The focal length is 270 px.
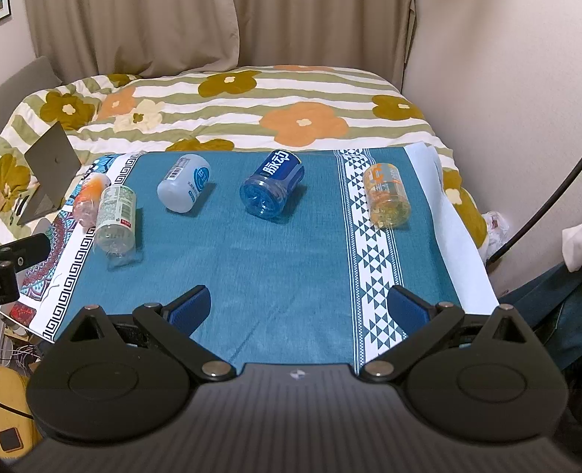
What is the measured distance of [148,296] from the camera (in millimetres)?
311

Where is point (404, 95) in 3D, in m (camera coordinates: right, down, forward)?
(0.616, -0.758, 1.267)

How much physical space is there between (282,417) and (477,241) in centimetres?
66.2

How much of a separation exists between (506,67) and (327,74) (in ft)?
2.545

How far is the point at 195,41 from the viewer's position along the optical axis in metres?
1.098

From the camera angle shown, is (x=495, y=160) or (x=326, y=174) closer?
(x=326, y=174)

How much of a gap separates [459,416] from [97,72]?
1904mm

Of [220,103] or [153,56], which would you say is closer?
[220,103]

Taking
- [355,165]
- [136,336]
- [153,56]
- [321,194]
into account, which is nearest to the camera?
[136,336]

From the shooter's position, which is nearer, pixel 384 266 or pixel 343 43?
pixel 384 266

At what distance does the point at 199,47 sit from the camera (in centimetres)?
112.6

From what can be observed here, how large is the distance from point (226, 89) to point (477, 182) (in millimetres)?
1036

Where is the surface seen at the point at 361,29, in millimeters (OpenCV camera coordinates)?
(370, -1087, 1126)

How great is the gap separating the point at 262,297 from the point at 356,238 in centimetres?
14.8

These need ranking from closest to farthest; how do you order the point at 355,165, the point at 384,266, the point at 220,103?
the point at 384,266 < the point at 355,165 < the point at 220,103

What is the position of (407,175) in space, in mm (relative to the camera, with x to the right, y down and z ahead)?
(202, -104, 444)

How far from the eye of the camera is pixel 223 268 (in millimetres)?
339

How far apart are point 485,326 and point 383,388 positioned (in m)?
0.042

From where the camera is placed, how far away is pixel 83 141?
2.776 ft

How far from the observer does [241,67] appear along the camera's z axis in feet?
4.093

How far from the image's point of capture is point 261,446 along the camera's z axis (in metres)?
0.037

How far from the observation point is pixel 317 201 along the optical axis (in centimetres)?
40.7

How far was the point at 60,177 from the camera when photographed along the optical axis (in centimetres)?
65.1
